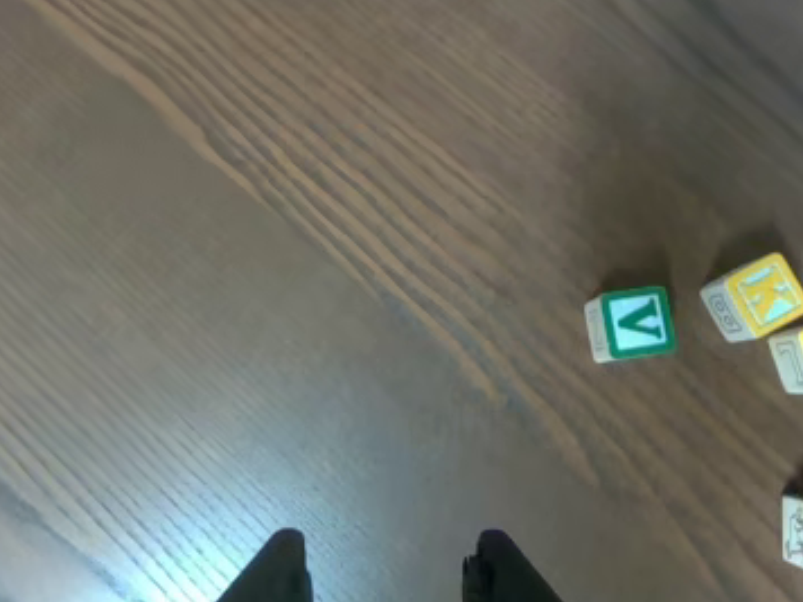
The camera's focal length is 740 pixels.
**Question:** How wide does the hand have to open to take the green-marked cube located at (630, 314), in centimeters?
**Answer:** The breadth of the green-marked cube located at (630, 314) is about 3.6 centimetres.

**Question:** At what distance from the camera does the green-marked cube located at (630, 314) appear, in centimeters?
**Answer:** The camera sees the green-marked cube located at (630, 314) at a depth of 33.0 centimetres.

